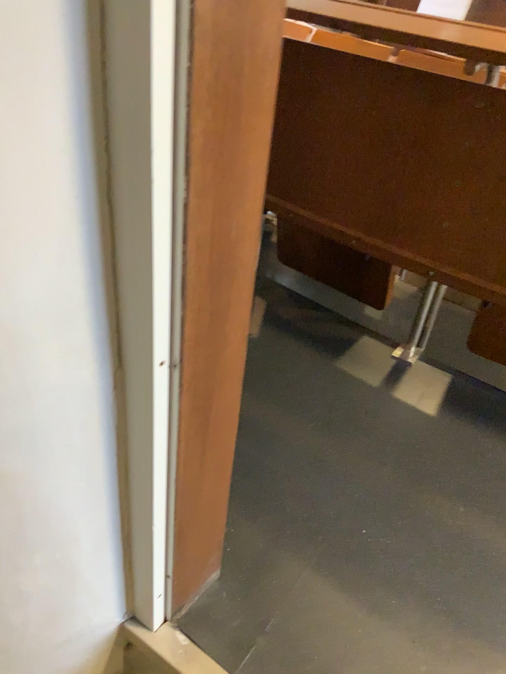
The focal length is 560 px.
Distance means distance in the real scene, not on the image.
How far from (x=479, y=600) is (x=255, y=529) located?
40 cm

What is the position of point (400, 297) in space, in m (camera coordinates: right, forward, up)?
(0.64, 2.43, 0.14)

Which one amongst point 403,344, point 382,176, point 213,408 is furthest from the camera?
point 403,344

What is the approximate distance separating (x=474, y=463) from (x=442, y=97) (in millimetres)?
777

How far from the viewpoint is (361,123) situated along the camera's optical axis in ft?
4.26

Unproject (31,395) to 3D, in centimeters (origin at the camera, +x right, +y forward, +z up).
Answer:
(-22, 56, -6)

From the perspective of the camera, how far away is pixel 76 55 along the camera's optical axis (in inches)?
16.0

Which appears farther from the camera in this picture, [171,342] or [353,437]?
[353,437]

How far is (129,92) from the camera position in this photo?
1.39ft

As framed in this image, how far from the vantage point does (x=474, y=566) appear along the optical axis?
1010 millimetres

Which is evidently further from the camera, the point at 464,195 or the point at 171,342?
the point at 464,195

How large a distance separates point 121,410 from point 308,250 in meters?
1.19

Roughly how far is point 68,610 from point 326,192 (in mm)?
1100

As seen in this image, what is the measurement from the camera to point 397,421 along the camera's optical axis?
4.31 ft

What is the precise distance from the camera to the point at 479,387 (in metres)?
1.48

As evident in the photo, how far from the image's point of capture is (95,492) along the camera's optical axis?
26.8 inches

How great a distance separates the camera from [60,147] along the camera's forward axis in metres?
0.44

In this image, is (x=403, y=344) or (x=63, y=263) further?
(x=403, y=344)

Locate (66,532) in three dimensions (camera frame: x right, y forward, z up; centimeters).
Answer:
(-23, 70, -25)

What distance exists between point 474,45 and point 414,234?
46 centimetres

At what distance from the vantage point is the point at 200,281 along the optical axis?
0.53 metres

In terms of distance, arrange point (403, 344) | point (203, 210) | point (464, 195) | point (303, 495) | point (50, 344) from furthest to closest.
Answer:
1. point (403, 344)
2. point (464, 195)
3. point (303, 495)
4. point (50, 344)
5. point (203, 210)

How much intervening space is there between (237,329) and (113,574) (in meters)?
0.42
